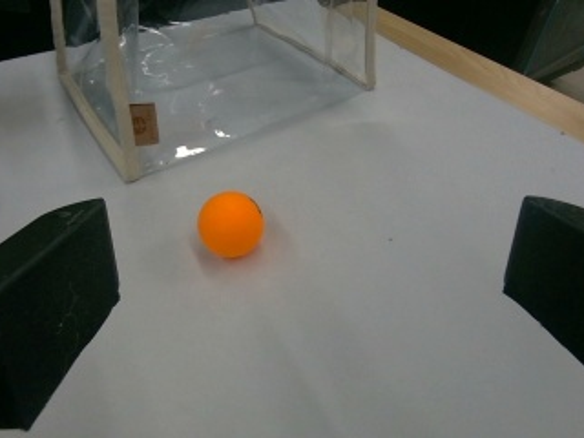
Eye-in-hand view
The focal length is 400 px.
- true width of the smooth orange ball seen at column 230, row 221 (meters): 0.039
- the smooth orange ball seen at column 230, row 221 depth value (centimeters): 22.8
